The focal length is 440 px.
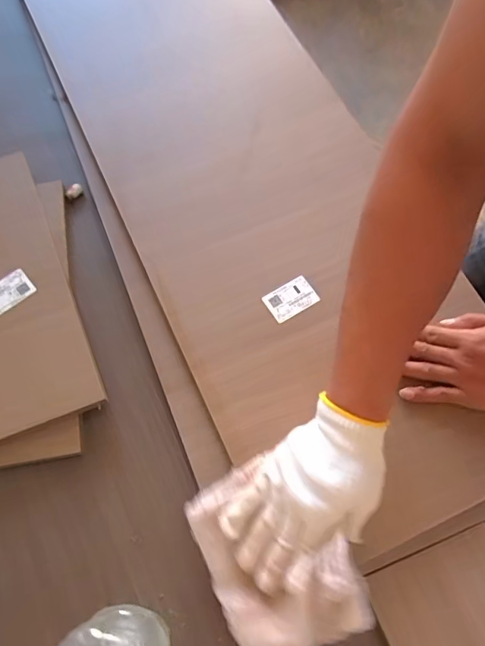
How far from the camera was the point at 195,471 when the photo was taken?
1.587 ft

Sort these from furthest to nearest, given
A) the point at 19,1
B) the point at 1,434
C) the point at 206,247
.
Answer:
1. the point at 19,1
2. the point at 206,247
3. the point at 1,434

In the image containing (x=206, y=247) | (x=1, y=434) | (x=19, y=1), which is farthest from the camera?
(x=19, y=1)

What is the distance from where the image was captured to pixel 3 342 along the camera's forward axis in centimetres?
50.1

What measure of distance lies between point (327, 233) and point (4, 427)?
441mm

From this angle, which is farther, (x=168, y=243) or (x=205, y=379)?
(x=168, y=243)

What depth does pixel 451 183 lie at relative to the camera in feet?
1.089

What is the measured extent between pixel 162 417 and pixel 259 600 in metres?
0.220

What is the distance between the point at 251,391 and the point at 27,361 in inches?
10.07

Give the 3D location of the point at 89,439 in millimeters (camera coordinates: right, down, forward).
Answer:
(-177, 137, 495)

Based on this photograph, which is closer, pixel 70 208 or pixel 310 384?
pixel 310 384

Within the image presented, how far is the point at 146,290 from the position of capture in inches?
21.58

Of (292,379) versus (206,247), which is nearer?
(292,379)

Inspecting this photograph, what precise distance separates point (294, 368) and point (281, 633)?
264mm

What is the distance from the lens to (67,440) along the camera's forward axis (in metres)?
0.484

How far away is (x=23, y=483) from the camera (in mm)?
482

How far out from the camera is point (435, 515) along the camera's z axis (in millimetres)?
439

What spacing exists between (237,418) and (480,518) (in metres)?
0.277

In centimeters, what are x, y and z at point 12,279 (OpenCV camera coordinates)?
(-28.1, -4.9, 54.0)

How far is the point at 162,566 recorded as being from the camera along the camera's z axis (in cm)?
45.1

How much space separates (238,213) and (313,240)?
0.333 ft

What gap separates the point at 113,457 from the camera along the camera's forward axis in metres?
0.493

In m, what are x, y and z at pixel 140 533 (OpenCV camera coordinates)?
(-0.114, 0.235, 0.465)
